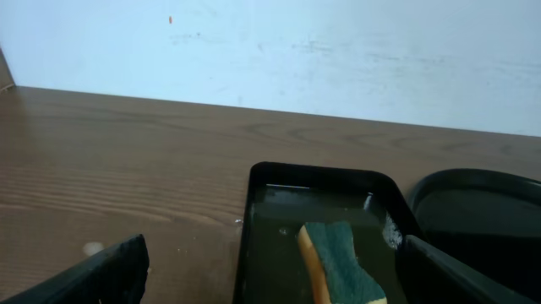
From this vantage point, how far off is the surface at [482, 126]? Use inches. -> 24.9
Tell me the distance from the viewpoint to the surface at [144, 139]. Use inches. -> 17.8
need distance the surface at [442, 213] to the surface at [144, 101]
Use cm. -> 57.5
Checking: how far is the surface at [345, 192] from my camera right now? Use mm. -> 381
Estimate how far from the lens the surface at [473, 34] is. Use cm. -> 53.0
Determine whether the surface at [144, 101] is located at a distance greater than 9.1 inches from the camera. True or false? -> true
